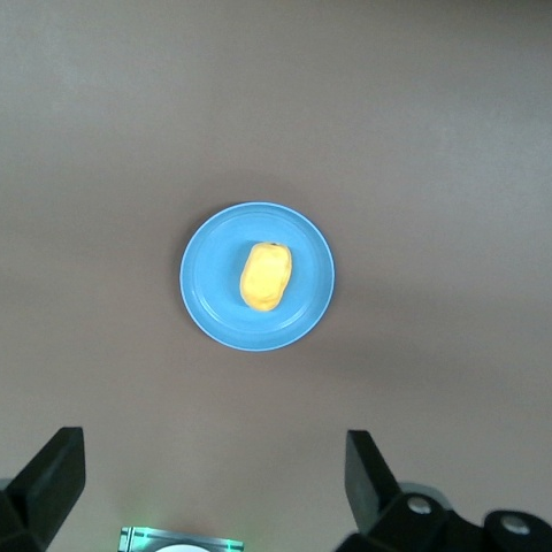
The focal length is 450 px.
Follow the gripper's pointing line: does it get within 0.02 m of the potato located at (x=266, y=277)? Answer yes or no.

no

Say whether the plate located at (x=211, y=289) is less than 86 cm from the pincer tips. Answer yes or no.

yes

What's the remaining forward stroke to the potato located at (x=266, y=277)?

38.6 cm

